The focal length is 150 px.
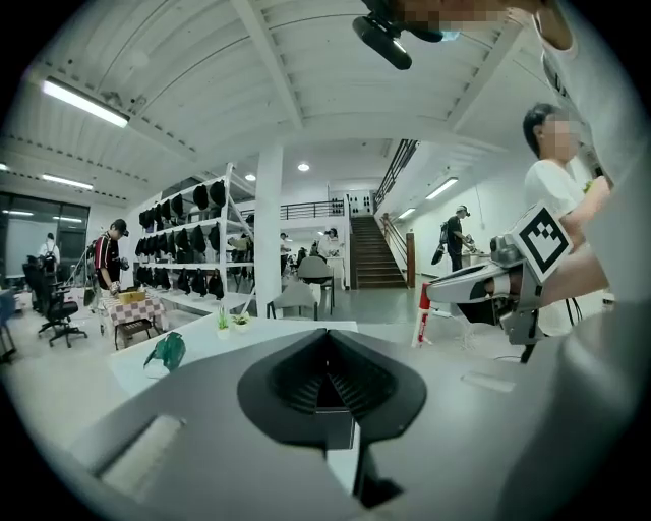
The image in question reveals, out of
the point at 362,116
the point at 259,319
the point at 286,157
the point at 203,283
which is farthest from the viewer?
the point at 286,157

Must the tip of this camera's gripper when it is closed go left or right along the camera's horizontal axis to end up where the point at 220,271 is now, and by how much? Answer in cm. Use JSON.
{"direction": "left", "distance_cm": 93.7}

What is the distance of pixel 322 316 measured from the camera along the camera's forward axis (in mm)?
1865

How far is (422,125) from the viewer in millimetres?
1400

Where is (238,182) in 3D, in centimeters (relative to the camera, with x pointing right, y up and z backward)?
(-92.0, 76.3, -137.3)

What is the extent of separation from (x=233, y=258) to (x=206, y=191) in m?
0.781

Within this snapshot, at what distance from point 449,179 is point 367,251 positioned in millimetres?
2647

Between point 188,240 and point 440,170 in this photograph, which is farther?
point 440,170

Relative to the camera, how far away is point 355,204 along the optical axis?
534.9 cm

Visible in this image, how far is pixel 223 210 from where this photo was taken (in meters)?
1.178

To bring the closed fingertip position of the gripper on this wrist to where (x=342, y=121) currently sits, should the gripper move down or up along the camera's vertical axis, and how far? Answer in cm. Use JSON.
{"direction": "up", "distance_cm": 170.8}

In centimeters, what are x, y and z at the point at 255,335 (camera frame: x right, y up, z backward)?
(-28.5, -31.5, -53.9)

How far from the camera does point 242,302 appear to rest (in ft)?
4.712

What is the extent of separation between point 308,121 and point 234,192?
1.280 metres

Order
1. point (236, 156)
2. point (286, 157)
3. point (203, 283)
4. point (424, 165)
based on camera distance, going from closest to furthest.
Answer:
point (203, 283), point (236, 156), point (424, 165), point (286, 157)

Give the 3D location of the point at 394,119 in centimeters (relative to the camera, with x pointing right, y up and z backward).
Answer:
(82.4, 169.4, -143.4)

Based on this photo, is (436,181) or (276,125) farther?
(436,181)

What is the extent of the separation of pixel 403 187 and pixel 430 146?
1703 mm

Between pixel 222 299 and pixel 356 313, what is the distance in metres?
1.570

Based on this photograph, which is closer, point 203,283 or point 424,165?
point 203,283

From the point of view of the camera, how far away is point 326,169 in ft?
18.527

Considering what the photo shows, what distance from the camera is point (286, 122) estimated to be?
1600 mm

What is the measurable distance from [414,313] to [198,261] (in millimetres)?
2879

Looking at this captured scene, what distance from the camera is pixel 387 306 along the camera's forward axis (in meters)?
2.170

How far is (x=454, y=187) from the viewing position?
2.948 meters

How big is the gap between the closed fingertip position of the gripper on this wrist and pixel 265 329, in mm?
621

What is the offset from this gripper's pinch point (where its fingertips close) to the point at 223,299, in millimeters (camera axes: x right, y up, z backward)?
(-920, -328, -1059)
